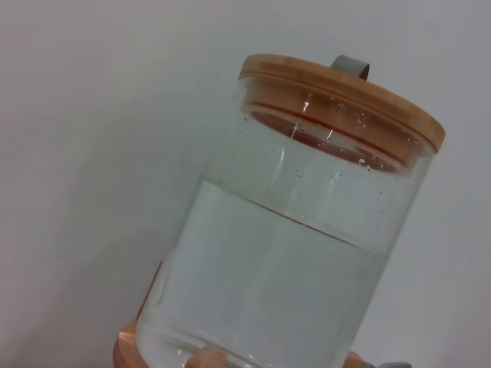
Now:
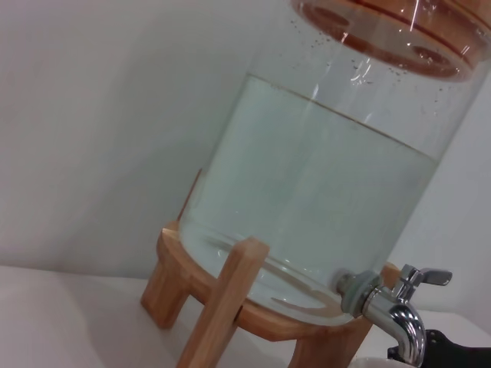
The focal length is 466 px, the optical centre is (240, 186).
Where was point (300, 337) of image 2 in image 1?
out of view
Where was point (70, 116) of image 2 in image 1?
[27, 217]
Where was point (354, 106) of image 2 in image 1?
[302, 210]
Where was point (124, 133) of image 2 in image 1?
[83, 229]
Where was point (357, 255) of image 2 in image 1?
[316, 354]
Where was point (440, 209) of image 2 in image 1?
[404, 277]
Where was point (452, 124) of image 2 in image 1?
[395, 220]
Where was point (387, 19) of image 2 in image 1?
[326, 130]
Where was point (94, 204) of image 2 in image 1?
[52, 302]
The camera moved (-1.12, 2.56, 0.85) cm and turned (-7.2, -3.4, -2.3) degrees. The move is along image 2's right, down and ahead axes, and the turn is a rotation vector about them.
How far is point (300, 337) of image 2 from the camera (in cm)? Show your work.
Same point in image 1: out of view, so can't triangulate
Depth ≈ 27.8 cm
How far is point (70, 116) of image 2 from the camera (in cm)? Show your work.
Same point in image 1: (27, 217)
Lens distortion: small
Without the rotation = (27, 217) rotated by (7.2, 3.4, 2.3) degrees = (60, 150)
Shift in y = 150 - 116 = 34 px
Pixels from centre = 150 - 186 = -36 px
Depth = (focal length × move down - pixels from centre × move ahead) / shift = (466 × 2.56 - (-36) × 0.85) / 34 = (1192.96 - (-30.6)) / 34 = 1223.56 / 34 = 36.0 cm
